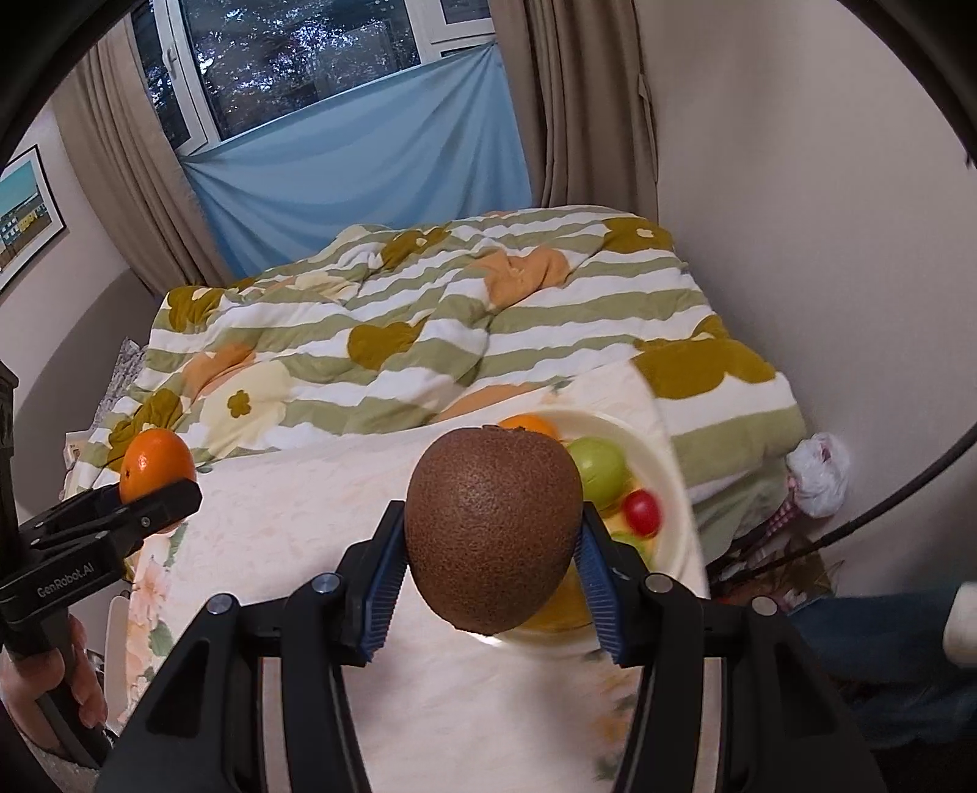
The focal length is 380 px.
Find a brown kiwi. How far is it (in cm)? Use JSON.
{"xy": [493, 513], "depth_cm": 9.1}
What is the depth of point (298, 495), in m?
0.348
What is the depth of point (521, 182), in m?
1.254
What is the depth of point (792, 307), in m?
0.560
